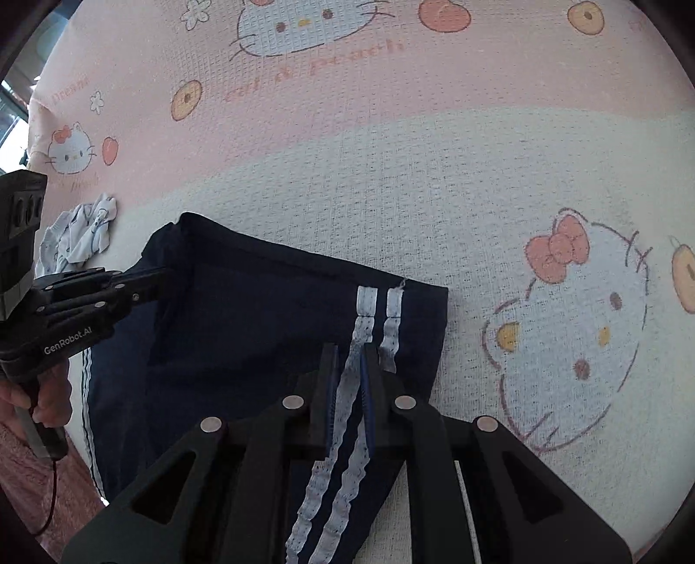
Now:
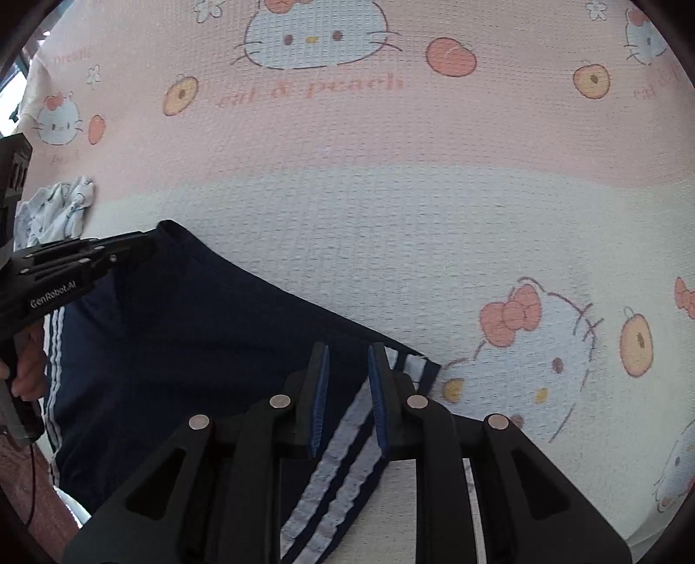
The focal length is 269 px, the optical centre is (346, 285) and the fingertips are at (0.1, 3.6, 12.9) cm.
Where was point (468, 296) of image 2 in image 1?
[509, 233]
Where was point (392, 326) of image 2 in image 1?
[432, 272]
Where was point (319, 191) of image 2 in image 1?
[338, 153]
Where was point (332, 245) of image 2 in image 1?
[358, 200]
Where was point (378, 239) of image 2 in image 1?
[405, 187]
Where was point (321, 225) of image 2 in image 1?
[344, 183]
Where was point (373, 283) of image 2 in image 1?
[406, 231]
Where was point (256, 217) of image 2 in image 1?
[277, 188]
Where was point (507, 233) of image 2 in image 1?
[537, 166]
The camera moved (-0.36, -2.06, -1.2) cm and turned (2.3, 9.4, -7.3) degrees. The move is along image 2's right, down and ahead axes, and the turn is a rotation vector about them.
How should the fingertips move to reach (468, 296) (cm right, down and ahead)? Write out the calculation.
Match in image 1: (509, 233)
Lens distortion: too large to triangulate
Estimated depth ≈ 16.0 cm
Right of the camera ≈ 7.8 cm
Down from the camera ≈ 0.7 cm
Offset = (right, down, depth) - fingertips = (7.8, 0.7, 16.0) - (0.1, 3.6, 12.9) = (7.7, -2.9, 3.1) cm
Between the fingers? no
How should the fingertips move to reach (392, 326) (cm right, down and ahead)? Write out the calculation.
Match in image 1: (432, 272)
Lens distortion: small
Corrected for the turn = (432, 272) rotated by (-2.3, -9.4, 7.3) degrees = (386, 291)
Shift in y = 291 - 326 = -35 px
Pixels from centre = 291 - 285 = 6 px
Depth = (focal length · move down - pixels from centre · move ahead) / shift = (269 · (-2.06) - 6 · (-1.2)) / (-35) = (-554.14 - (-7.2)) / (-35) = -546.94 / (-35) = 15.6 cm
Right of the camera = (x - centre x) · depth / focal length = (392 - 346) · 15.6 / 269 = 2.7 cm
Down from the camera = (y - centre y) · depth / focal length = (326 - 285) · 15.6 / 269 = 2.4 cm
Offset = (right, down, depth) - fingertips = (2.7, 2.4, 15.6) - (0.1, 3.6, 12.9) = (2.6, -1.2, 2.7) cm
Between the fingers? no
